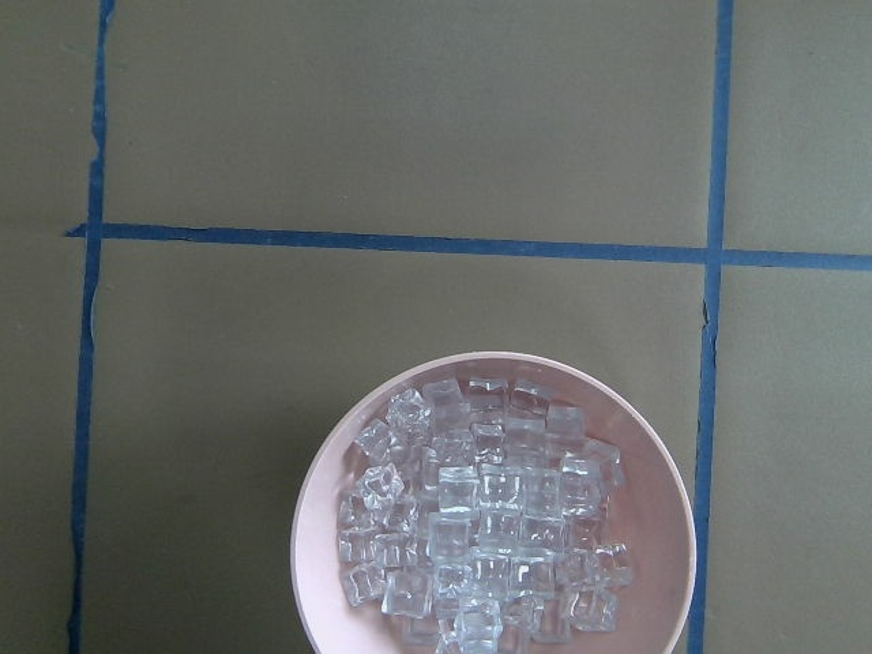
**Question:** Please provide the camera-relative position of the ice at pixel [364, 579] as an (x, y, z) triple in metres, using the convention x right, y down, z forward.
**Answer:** (-0.042, 0.145, 0.359)

